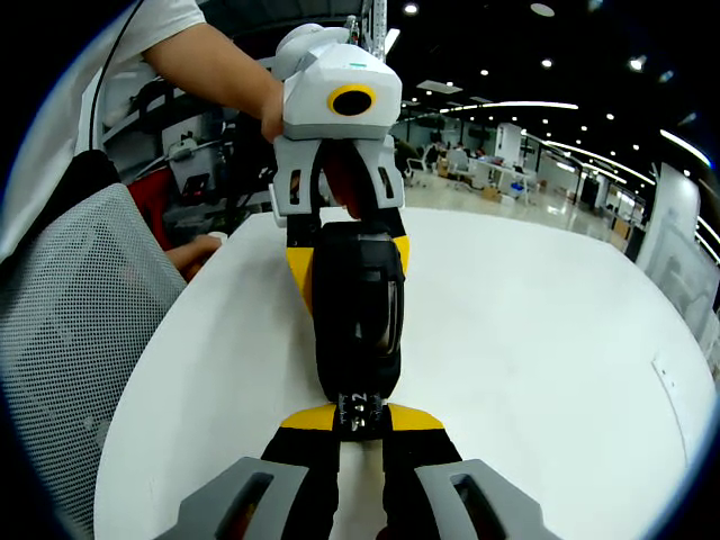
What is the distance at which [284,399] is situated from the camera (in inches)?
5.40

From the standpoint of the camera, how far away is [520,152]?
153.48 inches

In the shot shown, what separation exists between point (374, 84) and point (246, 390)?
0.210 metres

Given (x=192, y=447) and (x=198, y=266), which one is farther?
(x=198, y=266)

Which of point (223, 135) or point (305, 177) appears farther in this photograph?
point (223, 135)

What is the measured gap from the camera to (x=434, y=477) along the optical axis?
47 millimetres

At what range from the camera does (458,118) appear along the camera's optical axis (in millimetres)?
4285

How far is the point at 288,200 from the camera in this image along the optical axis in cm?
14.8

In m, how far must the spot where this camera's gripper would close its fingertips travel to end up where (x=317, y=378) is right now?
0.046

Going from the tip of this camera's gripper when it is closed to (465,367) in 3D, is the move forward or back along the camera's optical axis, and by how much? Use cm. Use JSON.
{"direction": "forward", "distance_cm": 3.4}

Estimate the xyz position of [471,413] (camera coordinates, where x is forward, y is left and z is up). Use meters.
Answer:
(0.128, -0.071, -0.083)

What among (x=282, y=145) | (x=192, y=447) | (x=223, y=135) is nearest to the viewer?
(x=192, y=447)

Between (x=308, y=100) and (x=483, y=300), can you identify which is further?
(x=483, y=300)

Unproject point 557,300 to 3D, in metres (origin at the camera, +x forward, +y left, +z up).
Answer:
(0.224, -0.242, -0.018)

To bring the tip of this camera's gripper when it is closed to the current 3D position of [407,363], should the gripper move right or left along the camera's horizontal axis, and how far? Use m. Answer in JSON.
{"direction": "right", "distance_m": 0.029}

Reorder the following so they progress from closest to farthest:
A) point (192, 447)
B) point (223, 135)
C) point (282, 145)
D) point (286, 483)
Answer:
1. point (286, 483)
2. point (192, 447)
3. point (282, 145)
4. point (223, 135)

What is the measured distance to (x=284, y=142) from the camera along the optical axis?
0.460 ft

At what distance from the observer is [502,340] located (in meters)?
0.180

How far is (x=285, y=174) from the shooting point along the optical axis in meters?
0.146

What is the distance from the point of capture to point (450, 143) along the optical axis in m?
4.524

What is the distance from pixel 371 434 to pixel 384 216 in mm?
147

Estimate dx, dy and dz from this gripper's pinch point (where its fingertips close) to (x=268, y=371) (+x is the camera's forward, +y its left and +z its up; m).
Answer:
(0.029, 0.072, 0.000)

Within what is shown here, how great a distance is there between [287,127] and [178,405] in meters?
0.206

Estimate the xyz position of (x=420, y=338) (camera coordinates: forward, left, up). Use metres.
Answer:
(0.186, -0.046, -0.042)

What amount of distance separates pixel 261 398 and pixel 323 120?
181 mm

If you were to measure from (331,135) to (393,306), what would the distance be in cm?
12.3

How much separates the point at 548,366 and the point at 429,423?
0.489 feet
